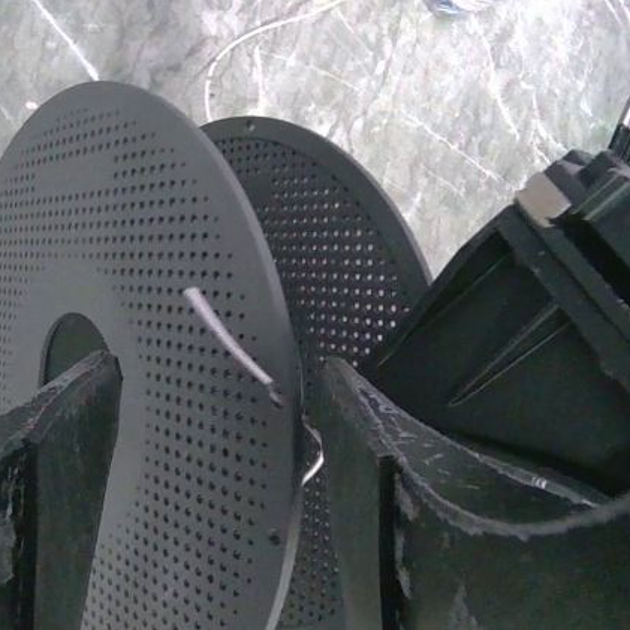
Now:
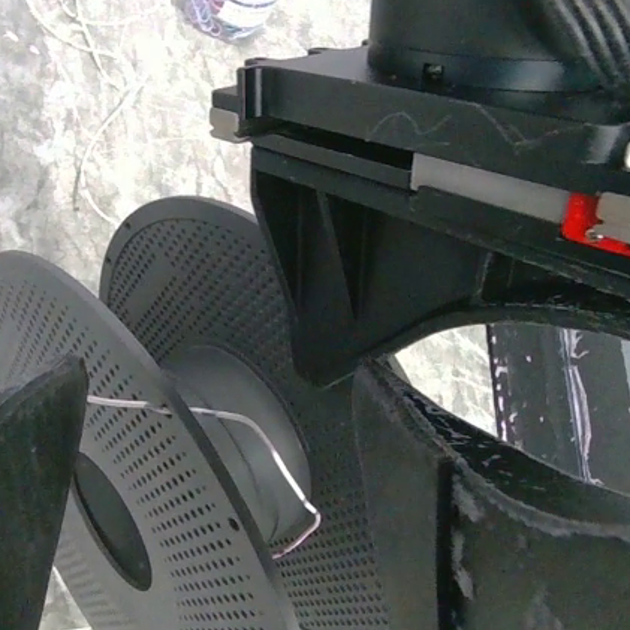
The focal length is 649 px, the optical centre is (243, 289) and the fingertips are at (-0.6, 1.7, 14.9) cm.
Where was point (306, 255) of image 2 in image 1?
[453, 310]
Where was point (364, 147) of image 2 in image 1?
out of view
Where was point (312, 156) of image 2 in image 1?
[579, 273]
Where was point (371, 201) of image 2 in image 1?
[606, 353]
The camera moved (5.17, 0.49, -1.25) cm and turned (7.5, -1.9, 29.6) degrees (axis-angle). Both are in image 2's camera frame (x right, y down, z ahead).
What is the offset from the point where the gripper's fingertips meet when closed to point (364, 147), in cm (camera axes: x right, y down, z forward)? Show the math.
In image 1: out of view, so can't triangulate
Depth ≈ 13.4 cm
Right of the camera = (x - centre x) × depth / focal length = (364 - 243) × 13.4 / 649 = 2.5 cm
Down from the camera = (y - centre y) × depth / focal length = (147 - 289) × 13.4 / 649 = -2.9 cm
Offset = (right, down, depth) - fingertips = (2.5, -2.9, 13.4) - (-0.6, 1.7, 14.9) = (3.1, -4.6, -1.5) cm
If I closed now, would that point be between the fingertips? no
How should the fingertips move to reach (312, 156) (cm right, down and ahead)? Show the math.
In image 1: (579, 273)
Lens distortion: small
Corrected for the turn = (579, 273) rotated by (-7.5, 1.9, -29.6) degrees = (571, 184)
Disparity in x = 571 - 312 = 259 px
Pixels from centre = 571 - 243 = 328 px
Depth = (focal length × move right - pixels from centre × move ahead) / disparity = (649 × 5.17 - 328 × (-1.25)) / 259 = (3355.33 - (-410)) / 259 = 3765.33 / 259 = 14.5 cm
Right of the camera = (x - centre x) × depth / focal length = (312 - 243) × 14.5 / 649 = 1.5 cm
Down from the camera = (y - centre y) × depth / focal length = (156 - 289) × 14.5 / 649 = -3.0 cm
Offset = (right, down, depth) - fingertips = (1.5, -3.0, 14.5) - (-0.6, 1.7, 14.9) = (2.1, -4.7, -0.4) cm
If I closed now, would that point be between the fingertips? no
